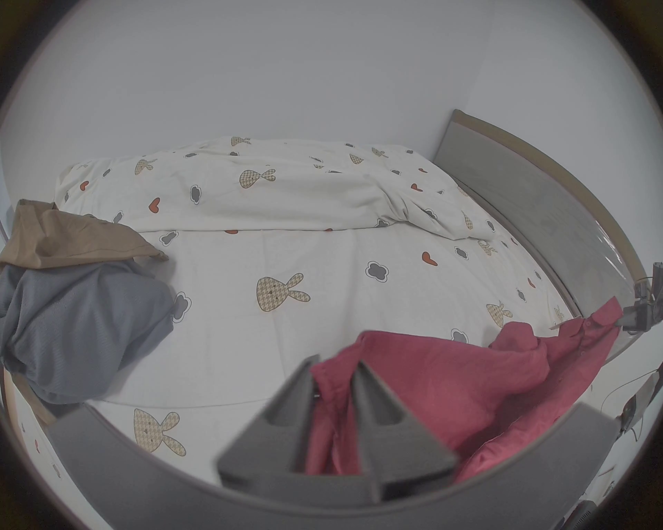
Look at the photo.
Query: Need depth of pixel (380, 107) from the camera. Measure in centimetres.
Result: 65.6
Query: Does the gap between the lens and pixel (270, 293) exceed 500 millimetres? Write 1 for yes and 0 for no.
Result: 0
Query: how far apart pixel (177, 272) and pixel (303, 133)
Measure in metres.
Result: 0.722
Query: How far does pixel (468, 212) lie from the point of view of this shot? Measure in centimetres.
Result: 47.6
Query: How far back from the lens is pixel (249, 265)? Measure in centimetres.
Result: 29.1
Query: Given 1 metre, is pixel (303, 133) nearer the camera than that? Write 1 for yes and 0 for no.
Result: 1
